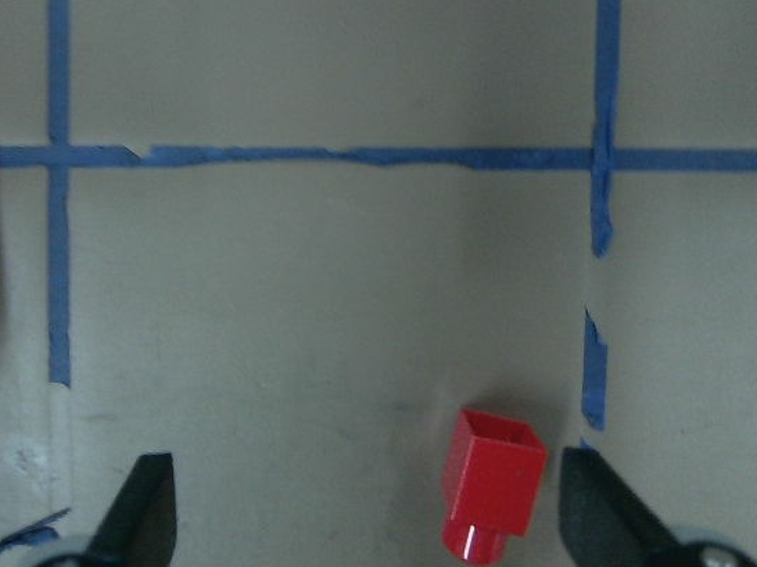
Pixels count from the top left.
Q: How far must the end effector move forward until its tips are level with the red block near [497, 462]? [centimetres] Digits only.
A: 9.0
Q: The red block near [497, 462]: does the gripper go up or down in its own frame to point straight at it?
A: down
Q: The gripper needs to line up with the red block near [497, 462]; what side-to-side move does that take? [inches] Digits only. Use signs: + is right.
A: 2.3
